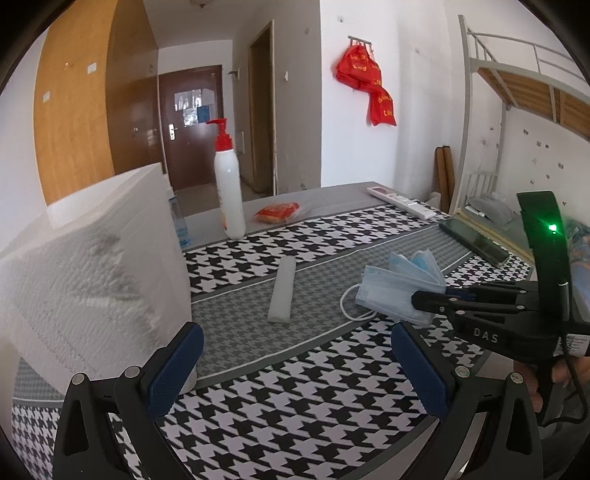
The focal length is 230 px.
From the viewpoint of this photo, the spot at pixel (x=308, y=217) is forty-four centimetres away.
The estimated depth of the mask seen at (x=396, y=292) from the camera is twenty-one centimetres.
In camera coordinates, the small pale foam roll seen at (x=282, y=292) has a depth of twenty-six centimetres.
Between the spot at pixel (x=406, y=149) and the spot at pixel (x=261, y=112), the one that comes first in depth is the spot at pixel (x=406, y=149).
